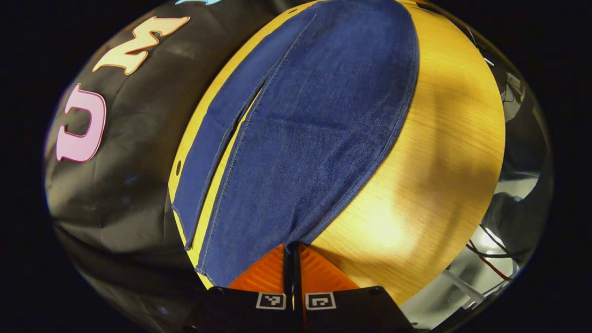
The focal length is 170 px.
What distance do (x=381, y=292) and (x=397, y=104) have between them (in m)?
0.14

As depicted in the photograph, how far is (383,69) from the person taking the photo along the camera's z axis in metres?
0.11

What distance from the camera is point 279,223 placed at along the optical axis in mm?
147

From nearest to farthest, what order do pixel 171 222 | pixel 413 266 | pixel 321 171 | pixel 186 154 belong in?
pixel 413 266 → pixel 321 171 → pixel 186 154 → pixel 171 222

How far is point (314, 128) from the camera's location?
0.15 metres

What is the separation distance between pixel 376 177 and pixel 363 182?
10 millimetres

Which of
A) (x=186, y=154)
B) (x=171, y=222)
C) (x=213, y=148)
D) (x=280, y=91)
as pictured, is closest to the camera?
(x=280, y=91)

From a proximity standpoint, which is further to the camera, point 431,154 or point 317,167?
point 317,167

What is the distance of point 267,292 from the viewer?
64mm

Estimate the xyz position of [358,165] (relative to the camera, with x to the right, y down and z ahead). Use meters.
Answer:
(0.044, -0.001, 0.116)

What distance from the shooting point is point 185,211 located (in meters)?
0.35

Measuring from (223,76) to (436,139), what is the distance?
0.59 m

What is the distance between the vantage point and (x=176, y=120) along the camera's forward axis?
1.719ft

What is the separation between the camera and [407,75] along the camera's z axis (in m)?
0.10

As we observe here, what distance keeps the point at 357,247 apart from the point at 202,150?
0.36m

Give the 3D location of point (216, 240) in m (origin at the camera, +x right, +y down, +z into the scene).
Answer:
(-0.123, 0.125, 0.218)

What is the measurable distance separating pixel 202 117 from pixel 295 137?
0.41 metres

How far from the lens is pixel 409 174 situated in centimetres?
9.3

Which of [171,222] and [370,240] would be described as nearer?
[370,240]

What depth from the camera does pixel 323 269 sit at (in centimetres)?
8.8

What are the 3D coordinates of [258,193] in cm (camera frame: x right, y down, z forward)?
(-3.9, 3.2, 17.5)

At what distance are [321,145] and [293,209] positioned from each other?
6.6 cm

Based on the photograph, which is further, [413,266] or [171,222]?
[171,222]
